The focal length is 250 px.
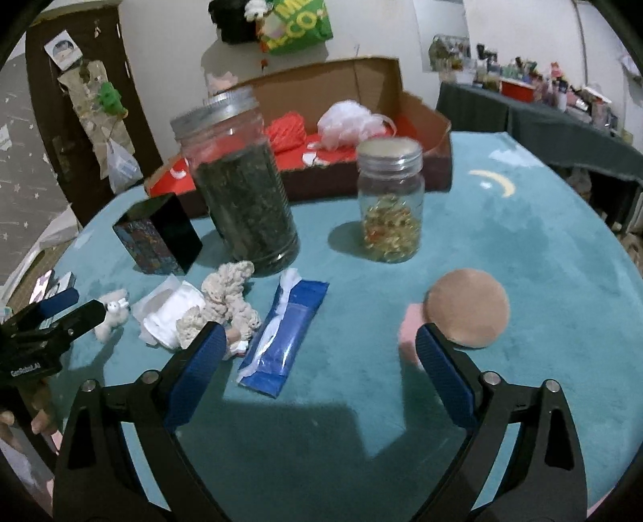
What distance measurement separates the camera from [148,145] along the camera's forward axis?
50.52 inches

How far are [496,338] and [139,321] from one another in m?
0.247

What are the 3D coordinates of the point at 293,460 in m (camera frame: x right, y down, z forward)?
(-0.012, 0.096, 0.087)

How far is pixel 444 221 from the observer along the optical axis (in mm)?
192

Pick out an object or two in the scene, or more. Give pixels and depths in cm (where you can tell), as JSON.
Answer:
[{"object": "glossy blue plastic sachet", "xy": [281, 341], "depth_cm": 12.5}, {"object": "metal-lidded clear jar", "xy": [390, 201]}]

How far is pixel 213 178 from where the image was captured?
13.1 centimetres

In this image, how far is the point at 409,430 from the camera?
0.089 m

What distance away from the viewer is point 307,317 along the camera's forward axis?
137mm

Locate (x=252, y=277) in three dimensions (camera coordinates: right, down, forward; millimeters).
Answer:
(-51, 16, 185)

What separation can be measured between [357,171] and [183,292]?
0.176 m

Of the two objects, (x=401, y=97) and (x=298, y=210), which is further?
(x=401, y=97)

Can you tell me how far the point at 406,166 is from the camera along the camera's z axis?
0.126 meters

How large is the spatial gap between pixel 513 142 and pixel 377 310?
1.348 ft

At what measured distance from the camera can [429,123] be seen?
0.229 m

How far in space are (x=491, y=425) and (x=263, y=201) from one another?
0.515ft

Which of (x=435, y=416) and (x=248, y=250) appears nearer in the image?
(x=435, y=416)

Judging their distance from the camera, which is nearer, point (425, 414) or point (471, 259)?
point (425, 414)

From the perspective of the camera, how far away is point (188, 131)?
0.110 m
